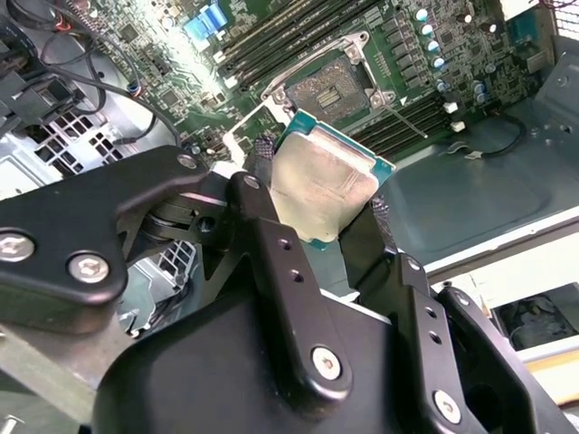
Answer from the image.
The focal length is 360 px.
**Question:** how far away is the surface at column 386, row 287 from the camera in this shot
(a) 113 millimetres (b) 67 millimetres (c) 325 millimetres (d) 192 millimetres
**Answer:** (a)

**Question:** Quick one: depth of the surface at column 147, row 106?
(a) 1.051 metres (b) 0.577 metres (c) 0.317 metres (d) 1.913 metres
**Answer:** (c)

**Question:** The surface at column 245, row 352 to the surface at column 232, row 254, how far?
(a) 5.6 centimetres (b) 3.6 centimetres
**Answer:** (b)

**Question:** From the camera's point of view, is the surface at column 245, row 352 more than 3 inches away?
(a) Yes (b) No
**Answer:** (b)

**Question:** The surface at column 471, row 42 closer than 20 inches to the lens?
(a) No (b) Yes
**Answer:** (b)

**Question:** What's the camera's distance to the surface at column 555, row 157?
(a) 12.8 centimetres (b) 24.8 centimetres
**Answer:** (b)

